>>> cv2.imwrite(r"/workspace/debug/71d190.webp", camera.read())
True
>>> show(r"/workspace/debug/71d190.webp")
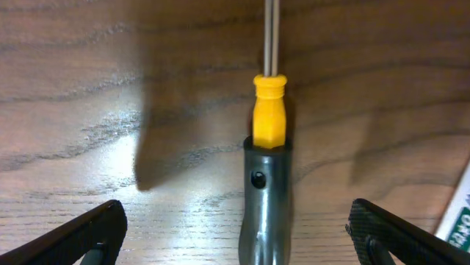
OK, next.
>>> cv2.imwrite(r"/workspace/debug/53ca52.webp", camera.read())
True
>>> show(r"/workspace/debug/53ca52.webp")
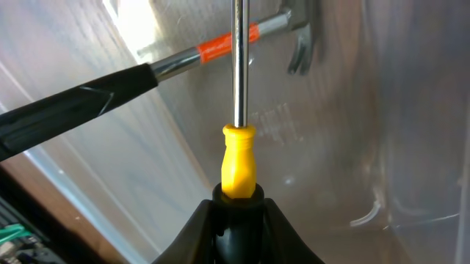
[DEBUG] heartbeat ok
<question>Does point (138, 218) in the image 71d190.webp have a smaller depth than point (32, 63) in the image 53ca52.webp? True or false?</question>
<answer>True</answer>
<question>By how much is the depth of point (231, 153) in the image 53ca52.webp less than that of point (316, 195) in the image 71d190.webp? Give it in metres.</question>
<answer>0.024</answer>
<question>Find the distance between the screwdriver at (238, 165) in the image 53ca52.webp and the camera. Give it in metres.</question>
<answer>0.082</answer>
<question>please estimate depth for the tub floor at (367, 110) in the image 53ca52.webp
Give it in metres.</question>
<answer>0.181</answer>
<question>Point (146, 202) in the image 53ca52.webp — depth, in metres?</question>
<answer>0.276</answer>
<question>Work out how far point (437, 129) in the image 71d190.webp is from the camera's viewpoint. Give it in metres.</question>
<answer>0.093</answer>
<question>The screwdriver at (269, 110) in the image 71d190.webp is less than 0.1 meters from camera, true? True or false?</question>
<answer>True</answer>
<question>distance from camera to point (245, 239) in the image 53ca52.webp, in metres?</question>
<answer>0.081</answer>
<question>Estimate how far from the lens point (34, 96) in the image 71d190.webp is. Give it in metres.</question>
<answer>0.090</answer>
